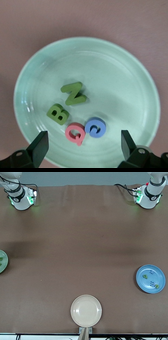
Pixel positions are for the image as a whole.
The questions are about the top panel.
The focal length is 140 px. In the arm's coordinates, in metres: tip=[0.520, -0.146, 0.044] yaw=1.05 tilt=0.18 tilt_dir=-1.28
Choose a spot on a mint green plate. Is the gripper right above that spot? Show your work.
Mint green plate: pixel (85, 70)
Spot straight below the gripper: (89, 118)
Offset right in the picture ~ -0.004 m
Offset up in the picture ~ 0.071 m
Picture right, in the arm's axes = (cos(yaw), sin(yaw)) = (cos(1.05), sin(1.05)) = (0.498, 0.867)
Picture up, in the arm's axes = (-sin(yaw), cos(yaw)) = (-0.867, 0.498)
Move = offset right * picture right + offset up * picture up = -0.004 * (0.498, 0.867) + 0.071 * (-0.867, 0.498) = (-0.064, 0.032) m
Target = tip + move = (0.520, -0.146) + (-0.064, 0.032) = (0.456, -0.114) m
Length of the move = sqrt((-0.064)**2 + 0.032**2) = 0.072 m
Lined up (within 0.02 m)? 0.072 >= 0.02, so no
